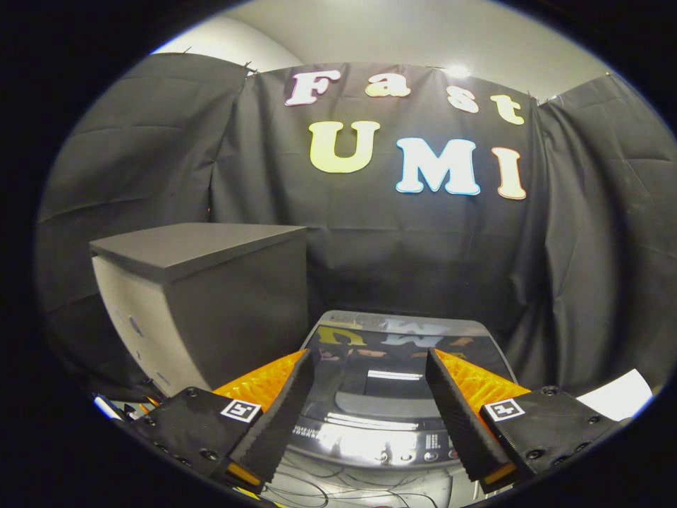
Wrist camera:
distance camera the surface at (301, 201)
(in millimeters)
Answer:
978 mm.
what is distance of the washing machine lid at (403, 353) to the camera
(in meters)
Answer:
0.361 m.
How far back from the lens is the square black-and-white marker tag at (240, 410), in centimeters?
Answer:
6.5 cm.
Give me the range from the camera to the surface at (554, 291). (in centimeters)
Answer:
58.6 cm.
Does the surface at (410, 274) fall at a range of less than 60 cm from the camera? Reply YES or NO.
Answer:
NO.
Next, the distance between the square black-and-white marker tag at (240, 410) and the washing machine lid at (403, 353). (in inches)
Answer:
14.1 in.
